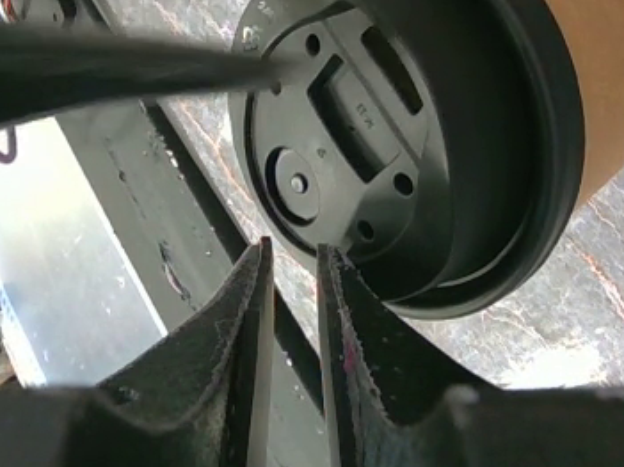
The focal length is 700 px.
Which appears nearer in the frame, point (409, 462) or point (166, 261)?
point (409, 462)

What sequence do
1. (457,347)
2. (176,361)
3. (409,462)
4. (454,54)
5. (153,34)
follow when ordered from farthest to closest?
1. (153,34)
2. (457,347)
3. (454,54)
4. (176,361)
5. (409,462)

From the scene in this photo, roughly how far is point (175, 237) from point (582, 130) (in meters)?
0.34

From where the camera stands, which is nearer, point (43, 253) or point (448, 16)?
point (448, 16)

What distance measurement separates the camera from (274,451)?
1.381 feet

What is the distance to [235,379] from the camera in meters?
0.09

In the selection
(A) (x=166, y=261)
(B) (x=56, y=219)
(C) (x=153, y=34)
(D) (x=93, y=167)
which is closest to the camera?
(C) (x=153, y=34)

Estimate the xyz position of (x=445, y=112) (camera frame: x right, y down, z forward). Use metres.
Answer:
(0.021, -0.019, 0.110)

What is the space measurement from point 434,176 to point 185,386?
0.185 feet

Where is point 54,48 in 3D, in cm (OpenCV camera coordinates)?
(-3.4, -2.4, 8.8)

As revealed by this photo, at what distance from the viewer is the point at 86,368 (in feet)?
2.12

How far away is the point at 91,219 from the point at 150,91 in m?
0.45

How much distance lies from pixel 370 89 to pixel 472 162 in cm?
2.3

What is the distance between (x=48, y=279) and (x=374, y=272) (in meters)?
0.58

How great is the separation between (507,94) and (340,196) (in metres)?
0.04

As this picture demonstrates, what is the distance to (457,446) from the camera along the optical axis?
0.124 feet

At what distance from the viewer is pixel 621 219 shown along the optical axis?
0.694 feet

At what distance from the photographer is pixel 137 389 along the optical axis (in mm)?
77

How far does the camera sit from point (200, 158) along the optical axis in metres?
0.40

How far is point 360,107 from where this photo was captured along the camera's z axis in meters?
0.13

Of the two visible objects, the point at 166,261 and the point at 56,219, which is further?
the point at 56,219

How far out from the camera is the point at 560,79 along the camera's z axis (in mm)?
113

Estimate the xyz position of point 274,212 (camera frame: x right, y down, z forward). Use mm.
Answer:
(-9, -5, 161)
